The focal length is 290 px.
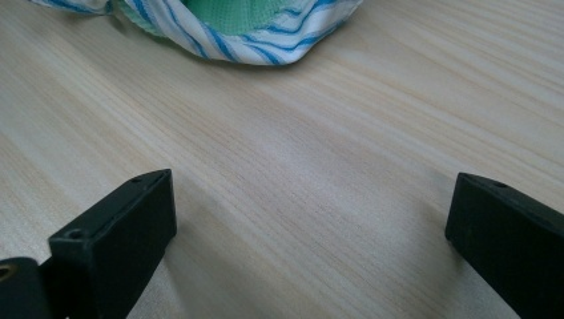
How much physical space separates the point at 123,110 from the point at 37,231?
5.4cm

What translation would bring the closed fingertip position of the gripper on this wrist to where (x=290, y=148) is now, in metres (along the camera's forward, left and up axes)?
(0.002, 0.005, 0.011)

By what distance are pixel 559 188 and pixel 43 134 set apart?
0.201m

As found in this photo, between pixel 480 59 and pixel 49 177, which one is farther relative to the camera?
pixel 480 59

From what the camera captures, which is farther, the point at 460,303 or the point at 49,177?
the point at 49,177

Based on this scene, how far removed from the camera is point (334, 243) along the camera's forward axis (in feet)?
0.318

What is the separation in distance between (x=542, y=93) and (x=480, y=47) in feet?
0.111

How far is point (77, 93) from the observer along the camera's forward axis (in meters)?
0.127

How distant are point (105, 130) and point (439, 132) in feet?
0.448

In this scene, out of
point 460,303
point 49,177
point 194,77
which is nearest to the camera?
point 460,303

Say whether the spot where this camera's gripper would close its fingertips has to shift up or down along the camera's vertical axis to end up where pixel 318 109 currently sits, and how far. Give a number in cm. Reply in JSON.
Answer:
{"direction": "up", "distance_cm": 2.8}

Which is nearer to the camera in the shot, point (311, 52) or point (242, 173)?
point (242, 173)

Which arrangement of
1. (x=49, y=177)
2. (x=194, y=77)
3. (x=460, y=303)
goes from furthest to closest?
(x=194, y=77) → (x=49, y=177) → (x=460, y=303)

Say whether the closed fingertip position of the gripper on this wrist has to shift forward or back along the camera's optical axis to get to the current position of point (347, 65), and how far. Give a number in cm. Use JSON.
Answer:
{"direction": "forward", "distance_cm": 2.1}

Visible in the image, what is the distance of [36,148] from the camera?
0.115m

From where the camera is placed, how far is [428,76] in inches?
5.15

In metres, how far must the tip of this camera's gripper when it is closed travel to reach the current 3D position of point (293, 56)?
0.055

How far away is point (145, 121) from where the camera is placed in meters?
0.120

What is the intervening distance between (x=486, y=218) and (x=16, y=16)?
22.4 centimetres

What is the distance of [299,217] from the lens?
0.332ft

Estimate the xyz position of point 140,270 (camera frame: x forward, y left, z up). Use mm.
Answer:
(67, 33, -26)

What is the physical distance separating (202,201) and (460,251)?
85 millimetres

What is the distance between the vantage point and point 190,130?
0.118m

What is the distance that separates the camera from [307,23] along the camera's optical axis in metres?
0.129

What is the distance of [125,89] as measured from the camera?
12.8 centimetres

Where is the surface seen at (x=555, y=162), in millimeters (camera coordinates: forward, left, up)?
(110, -105, -1)

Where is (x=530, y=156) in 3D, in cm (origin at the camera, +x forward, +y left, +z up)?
(11.2, -9.7, 0.1)
